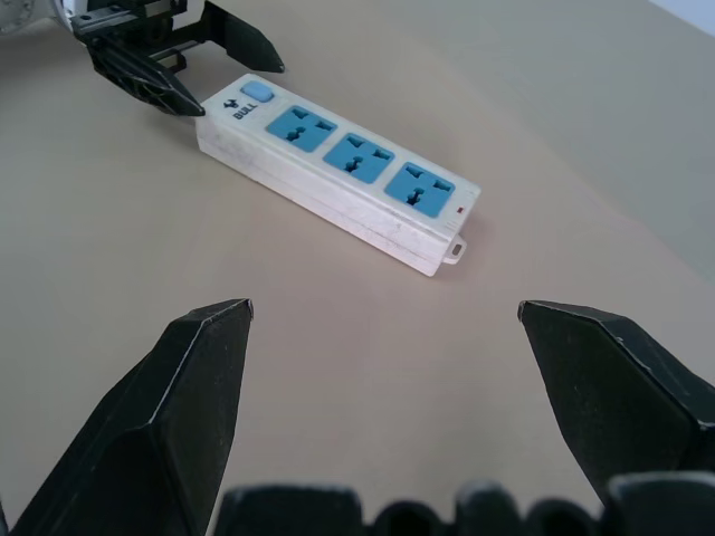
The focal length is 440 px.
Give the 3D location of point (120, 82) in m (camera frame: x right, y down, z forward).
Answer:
(-0.142, -0.113, 0.258)

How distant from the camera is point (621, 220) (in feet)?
1.036

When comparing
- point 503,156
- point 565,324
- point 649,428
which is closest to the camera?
point 649,428

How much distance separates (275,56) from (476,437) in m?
0.281

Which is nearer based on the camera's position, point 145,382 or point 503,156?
point 145,382

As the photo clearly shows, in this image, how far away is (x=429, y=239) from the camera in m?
0.231

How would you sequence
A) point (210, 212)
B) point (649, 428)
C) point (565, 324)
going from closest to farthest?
point (649, 428)
point (565, 324)
point (210, 212)

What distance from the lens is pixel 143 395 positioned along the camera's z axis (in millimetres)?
61

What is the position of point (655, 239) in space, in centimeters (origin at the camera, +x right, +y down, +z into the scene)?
(22.5, -2.0, 31.1)

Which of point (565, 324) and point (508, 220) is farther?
point (508, 220)

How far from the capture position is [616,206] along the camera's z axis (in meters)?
0.325

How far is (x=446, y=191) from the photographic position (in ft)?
0.814

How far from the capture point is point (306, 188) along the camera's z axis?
0.823 feet

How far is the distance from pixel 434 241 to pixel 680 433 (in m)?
0.177

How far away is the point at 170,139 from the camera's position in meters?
0.282

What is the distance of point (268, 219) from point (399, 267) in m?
0.084

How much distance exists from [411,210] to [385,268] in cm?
4.0

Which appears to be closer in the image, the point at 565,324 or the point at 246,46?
the point at 565,324

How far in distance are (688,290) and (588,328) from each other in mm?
283

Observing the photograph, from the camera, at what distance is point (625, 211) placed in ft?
1.059

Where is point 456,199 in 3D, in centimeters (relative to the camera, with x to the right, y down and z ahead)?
(6.0, -3.9, 24.6)

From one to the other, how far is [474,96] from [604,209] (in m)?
0.148

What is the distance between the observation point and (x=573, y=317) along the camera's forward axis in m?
0.081
